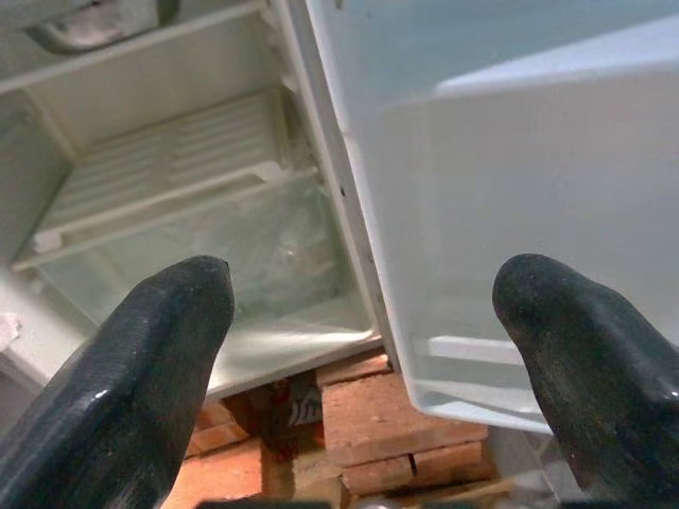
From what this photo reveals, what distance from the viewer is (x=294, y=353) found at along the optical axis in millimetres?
625

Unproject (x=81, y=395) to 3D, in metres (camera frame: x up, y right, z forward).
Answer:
(-0.018, -0.034, 0.056)

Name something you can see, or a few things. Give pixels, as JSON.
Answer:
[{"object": "wire shelf", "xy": [158, 170]}]

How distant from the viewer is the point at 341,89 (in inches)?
9.58

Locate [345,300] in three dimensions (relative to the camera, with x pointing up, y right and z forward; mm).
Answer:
(-70, 6, 665)

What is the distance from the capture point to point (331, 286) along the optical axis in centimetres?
66.5

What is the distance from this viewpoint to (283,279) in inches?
25.10

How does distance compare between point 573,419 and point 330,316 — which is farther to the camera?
point 330,316

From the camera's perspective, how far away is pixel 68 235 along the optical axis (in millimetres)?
521

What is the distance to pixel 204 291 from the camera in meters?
0.082

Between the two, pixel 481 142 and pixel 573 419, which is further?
pixel 481 142

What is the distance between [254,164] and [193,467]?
52.6cm

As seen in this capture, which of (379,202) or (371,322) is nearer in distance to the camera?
(379,202)

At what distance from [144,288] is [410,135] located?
222 mm

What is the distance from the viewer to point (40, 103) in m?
0.641

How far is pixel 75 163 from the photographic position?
654 mm

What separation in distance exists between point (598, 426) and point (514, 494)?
719 millimetres

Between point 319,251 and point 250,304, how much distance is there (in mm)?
140
